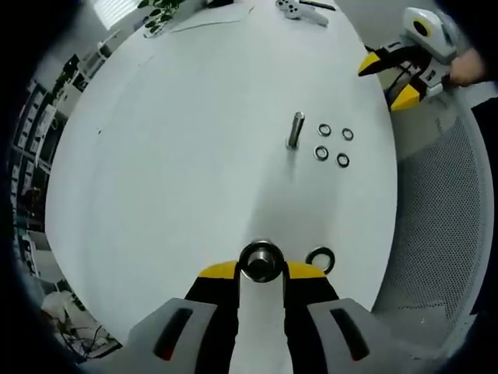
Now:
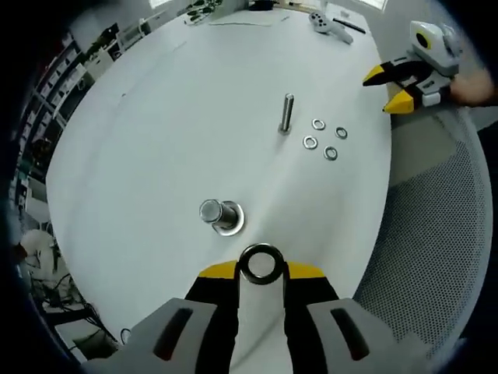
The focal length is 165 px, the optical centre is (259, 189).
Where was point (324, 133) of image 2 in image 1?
[332, 138]
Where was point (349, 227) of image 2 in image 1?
[369, 229]
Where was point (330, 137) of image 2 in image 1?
[338, 142]
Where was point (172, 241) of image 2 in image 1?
hidden
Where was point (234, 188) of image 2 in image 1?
[256, 219]
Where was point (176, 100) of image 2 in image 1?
[159, 127]
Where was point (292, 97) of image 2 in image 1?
[302, 116]
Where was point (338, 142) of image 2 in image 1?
[346, 146]
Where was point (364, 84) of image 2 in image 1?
[359, 74]
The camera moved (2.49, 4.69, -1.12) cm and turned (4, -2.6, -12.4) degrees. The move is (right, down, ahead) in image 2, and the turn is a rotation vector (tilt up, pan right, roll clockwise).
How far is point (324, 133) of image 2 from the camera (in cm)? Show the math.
Match in image 1: (332, 138)
Lens distortion: too large to triangulate
Estimated depth ≈ 20.4 cm
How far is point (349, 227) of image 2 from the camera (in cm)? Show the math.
Match in image 1: (369, 229)
Lens distortion: too large to triangulate
Estimated depth ≈ 17.1 cm
